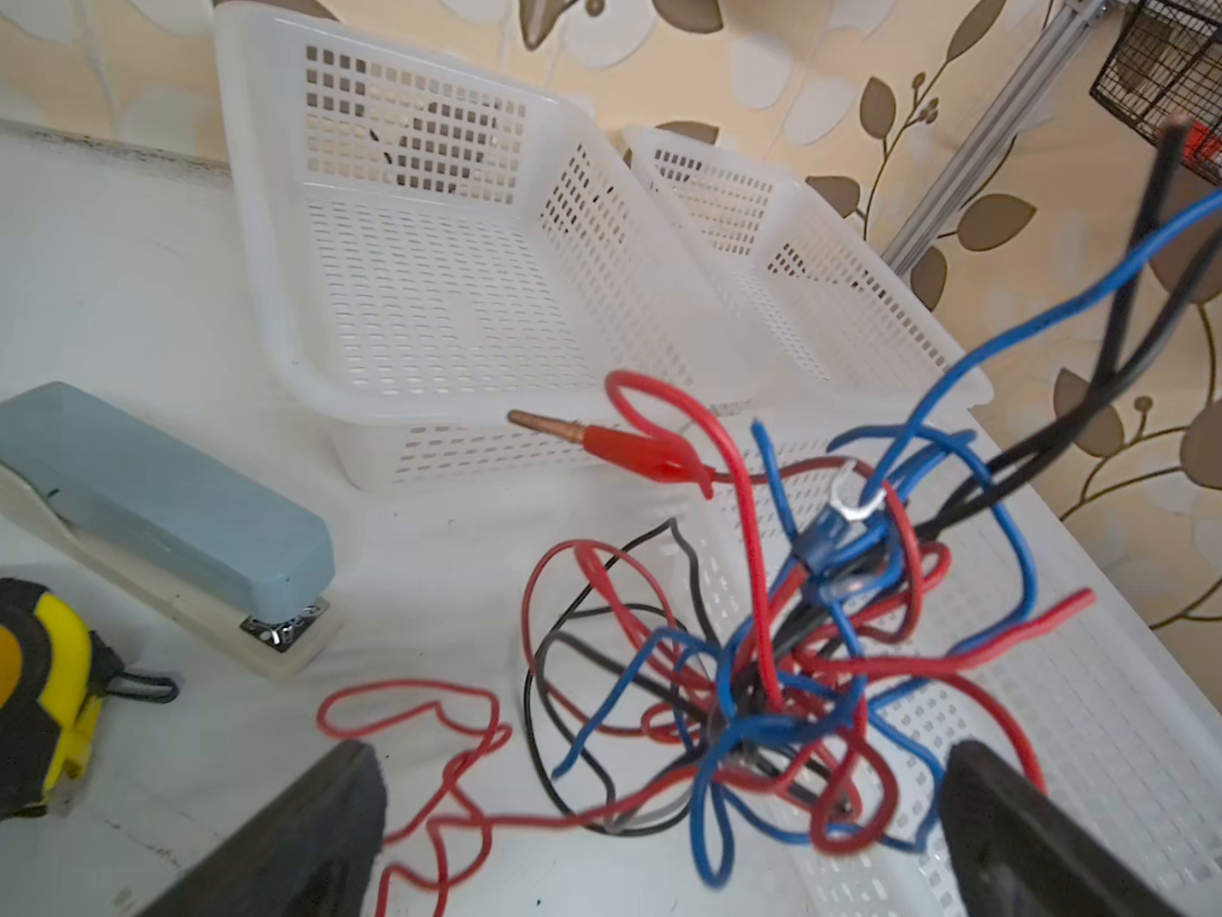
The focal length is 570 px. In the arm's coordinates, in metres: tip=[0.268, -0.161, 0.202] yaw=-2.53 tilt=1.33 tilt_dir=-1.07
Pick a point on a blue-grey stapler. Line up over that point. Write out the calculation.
Blue-grey stapler: pixel (146, 505)
Where the gripper would land: below the picture
Offset right in the picture ≈ -0.147 m
Offset up in the picture ≈ 0.108 m
Picture right, in the arm's axes = (cos(yaw), sin(yaw)) = (cos(-2.53), sin(-2.53)) = (-0.819, -0.574)
Picture up, in the arm's axes = (-sin(yaw), cos(yaw)) = (0.574, -0.819)
Move = offset right · picture right + offset up · picture up = -0.147 · (-0.819, -0.574) + 0.108 · (0.574, -0.819) = (0.182, -0.004) m
New position = tip + move = (0.268, -0.161) + (0.182, -0.004) = (0.450, -0.165) m
Length of the move = √(0.182² + (-0.004)²) = 0.182 m
Lined up already (within 0.02 m)? 0.182 ≥ 0.02, so no
